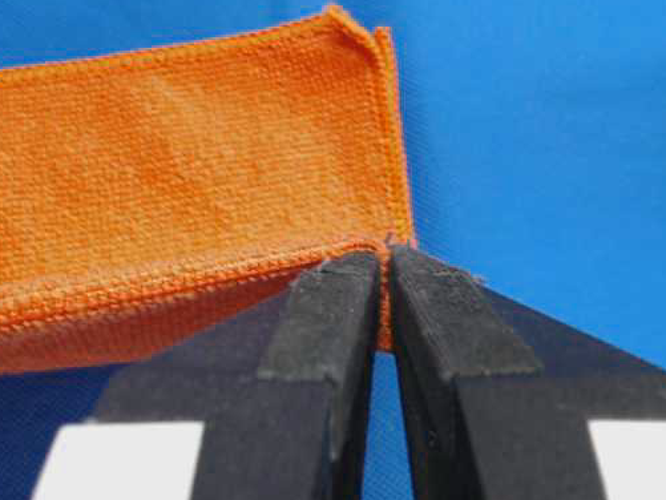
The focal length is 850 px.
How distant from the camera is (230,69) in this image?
0.227m

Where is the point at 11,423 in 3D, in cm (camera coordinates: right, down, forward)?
(-8.0, 4.3, 21.2)

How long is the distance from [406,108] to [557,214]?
0.051 metres

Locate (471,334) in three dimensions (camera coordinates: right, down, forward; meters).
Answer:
(0.015, 0.009, 0.095)

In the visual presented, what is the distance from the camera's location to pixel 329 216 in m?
0.215

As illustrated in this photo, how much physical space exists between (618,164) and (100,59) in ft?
0.472

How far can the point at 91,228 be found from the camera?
21.7 centimetres

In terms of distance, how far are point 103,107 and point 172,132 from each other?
2.0cm

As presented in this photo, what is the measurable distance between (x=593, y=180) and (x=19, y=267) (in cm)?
15.3

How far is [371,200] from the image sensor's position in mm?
215

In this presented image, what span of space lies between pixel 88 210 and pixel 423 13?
0.109 meters

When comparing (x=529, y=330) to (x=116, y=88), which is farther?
(x=116, y=88)

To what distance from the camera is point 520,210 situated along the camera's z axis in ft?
0.744

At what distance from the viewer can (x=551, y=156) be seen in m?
0.231

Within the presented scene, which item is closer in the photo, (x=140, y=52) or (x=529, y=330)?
(x=529, y=330)

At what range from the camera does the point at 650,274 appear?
0.728ft

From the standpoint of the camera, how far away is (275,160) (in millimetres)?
220

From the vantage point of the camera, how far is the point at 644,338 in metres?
0.217

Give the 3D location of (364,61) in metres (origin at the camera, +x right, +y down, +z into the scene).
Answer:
(0.009, -0.050, 0.225)

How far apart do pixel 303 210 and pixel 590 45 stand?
0.098 meters

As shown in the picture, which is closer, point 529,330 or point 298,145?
point 529,330
